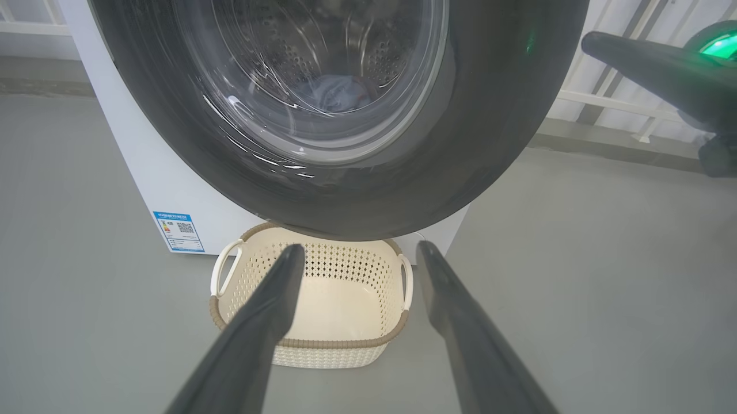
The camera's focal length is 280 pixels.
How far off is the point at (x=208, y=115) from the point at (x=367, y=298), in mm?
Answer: 409 mm
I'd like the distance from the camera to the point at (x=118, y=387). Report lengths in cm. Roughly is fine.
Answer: 38 cm
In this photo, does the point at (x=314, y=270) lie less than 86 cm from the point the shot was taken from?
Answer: Yep
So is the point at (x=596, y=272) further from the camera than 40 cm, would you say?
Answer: Yep
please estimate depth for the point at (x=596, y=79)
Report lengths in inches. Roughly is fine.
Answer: 47 in
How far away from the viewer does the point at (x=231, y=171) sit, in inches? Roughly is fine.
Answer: 15 in
